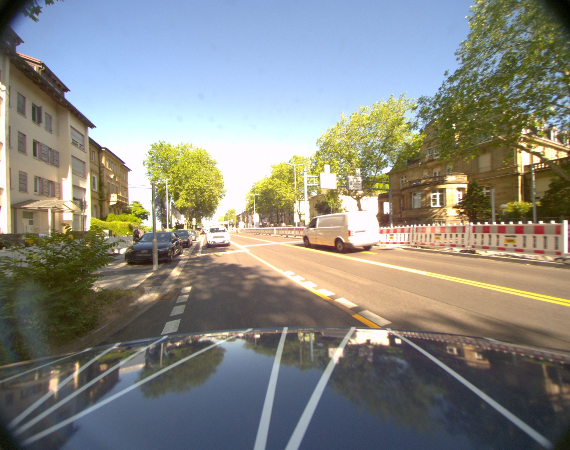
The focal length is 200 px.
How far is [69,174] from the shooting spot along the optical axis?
1836cm

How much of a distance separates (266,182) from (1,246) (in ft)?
163

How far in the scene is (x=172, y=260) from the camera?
977 cm

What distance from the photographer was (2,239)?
8.12 meters

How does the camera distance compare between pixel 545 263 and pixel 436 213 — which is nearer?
pixel 545 263

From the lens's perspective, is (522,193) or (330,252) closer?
(330,252)

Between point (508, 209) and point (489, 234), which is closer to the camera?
point (489, 234)

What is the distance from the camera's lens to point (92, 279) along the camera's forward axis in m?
3.07

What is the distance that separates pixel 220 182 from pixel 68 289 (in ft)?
143

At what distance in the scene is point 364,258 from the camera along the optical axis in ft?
28.4

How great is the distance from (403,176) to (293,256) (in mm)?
37091

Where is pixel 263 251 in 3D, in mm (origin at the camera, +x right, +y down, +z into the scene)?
(-1498, 1539, 12995)

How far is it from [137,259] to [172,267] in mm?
1357

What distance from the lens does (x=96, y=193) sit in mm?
24585

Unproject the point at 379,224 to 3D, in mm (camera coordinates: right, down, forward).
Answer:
(3809, -105, 8183)

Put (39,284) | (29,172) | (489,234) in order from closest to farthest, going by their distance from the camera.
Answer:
(39,284) < (489,234) < (29,172)

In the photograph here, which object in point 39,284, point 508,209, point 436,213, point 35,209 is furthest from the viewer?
point 436,213

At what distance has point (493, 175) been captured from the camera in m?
24.0

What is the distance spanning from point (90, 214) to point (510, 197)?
46335 millimetres

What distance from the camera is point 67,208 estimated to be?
55.3ft

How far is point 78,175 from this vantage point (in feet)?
65.7

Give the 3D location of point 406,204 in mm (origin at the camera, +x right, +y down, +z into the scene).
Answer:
(17870, -3421, 29653)

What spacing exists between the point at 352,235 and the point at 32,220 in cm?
2378
